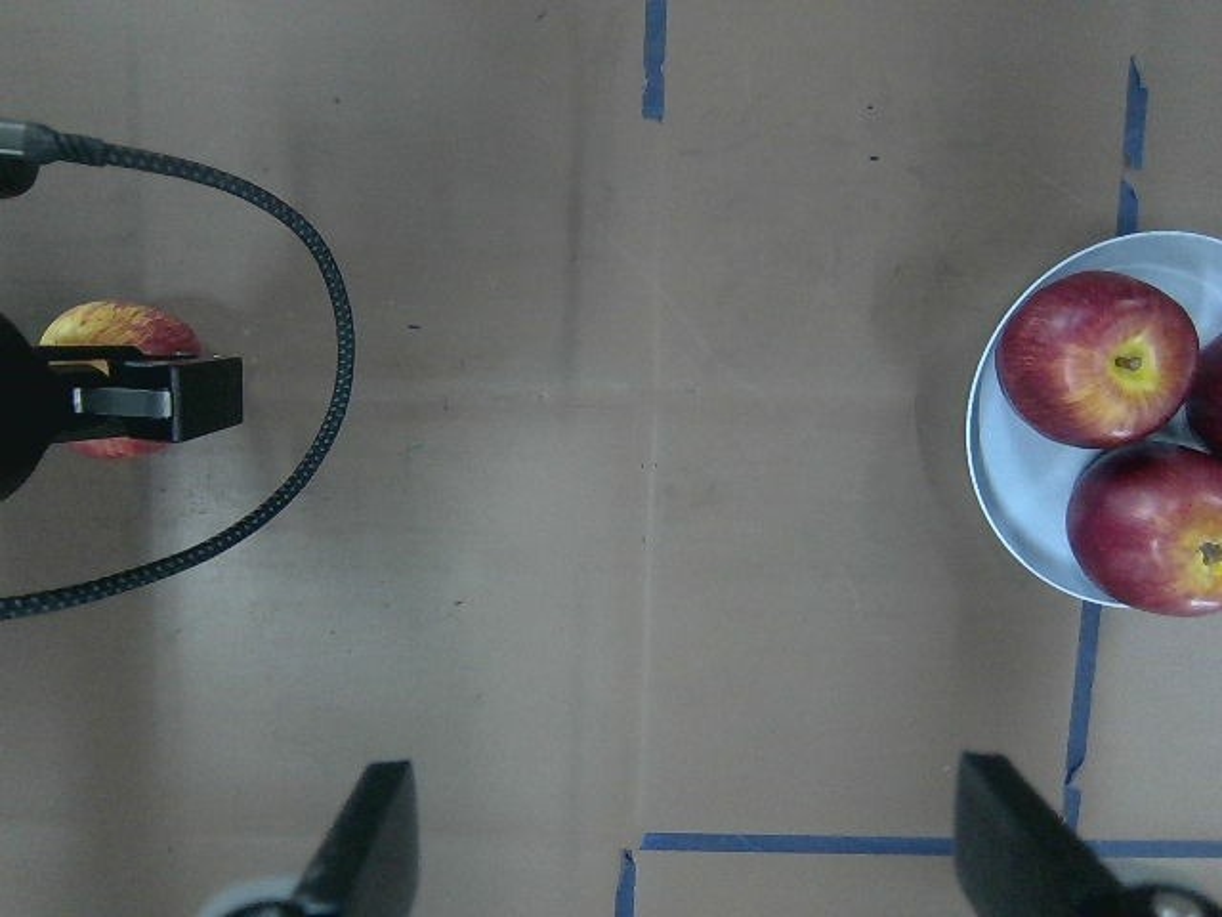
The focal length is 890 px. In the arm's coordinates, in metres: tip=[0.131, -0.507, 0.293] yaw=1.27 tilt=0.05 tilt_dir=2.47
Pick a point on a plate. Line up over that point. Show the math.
Plate: pixel (1024, 472)
Spot straight below the gripper: (633, 542)
Offset right in the image ≈ 0.196 m
Offset up in the image ≈ 0.032 m
Image right, in the arm's axes = (cos(yaw), sin(yaw)) = (cos(1.27), sin(1.27)) = (0.296, 0.955)
Image up, in the arm's axes = (-sin(yaw), cos(yaw)) = (-0.955, 0.296)
Move = offset right × image right + offset up × image up = 0.196 × (0.296, 0.955) + 0.032 × (-0.955, 0.296) = (0.027, 0.197) m
New position = tip + move = (0.131, -0.507) + (0.027, 0.197) = (0.158, -0.310) m
Distance to move = √(0.027² + 0.197²) = 0.199 m
Lined up before moving (within 0.02 m)? 0.199 ≥ 0.02, so no
